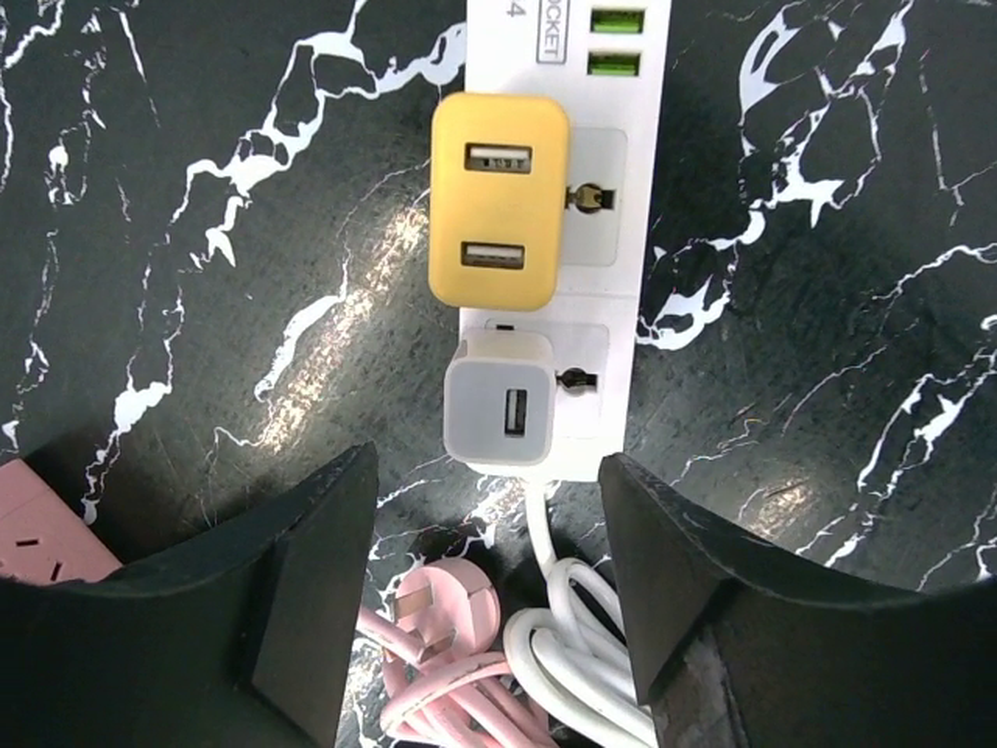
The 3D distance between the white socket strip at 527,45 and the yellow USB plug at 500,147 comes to 49 mm.
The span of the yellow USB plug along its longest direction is 39 mm.
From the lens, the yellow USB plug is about 113 mm away.
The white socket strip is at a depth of 145 mm.
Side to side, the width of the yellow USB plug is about 26 mm.
